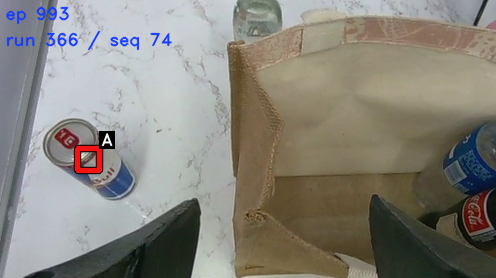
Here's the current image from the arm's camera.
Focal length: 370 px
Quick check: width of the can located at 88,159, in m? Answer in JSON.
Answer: {"value_m": 0.049}
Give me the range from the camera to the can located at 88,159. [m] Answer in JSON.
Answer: {"value_m": 0.361}
